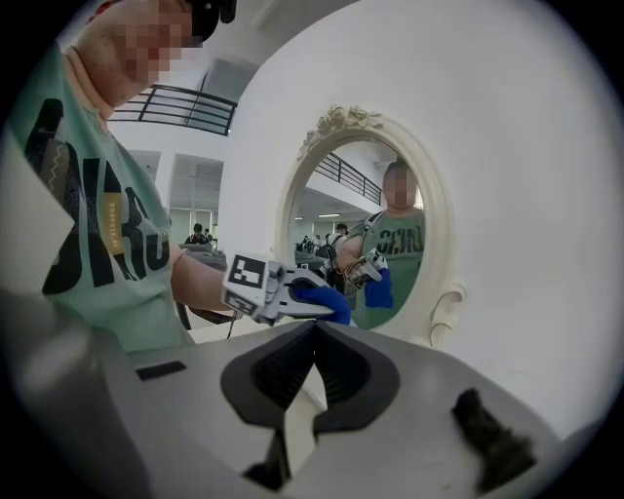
Question: Find out if pixel (x=339, y=115) is farther than 20 cm from the camera
(Y/N)
Answer: Y

Question: At what distance from the camera does pixel (x=433, y=342) appear?
Answer: 19.7 cm.

Question: How far into the scene is pixel (x=392, y=131), counting from the camera?
Answer: It's 23.7 cm away.

Question: Find the depth of pixel (x=310, y=169).
Answer: Approximately 47.8 cm.

Question: depth of pixel (x=444, y=186)
Answer: Depth: 18.6 cm.

Question: If you stretched a string from pixel (x=444, y=186) straight to pixel (x=310, y=169), how long would it be?
Answer: It's about 41.0 cm.

Question: Need depth of pixel (x=415, y=141) from the camera.
Answer: About 20.9 cm.

Question: Range to pixel (x=434, y=326)?
Answer: That's 19.9 cm.

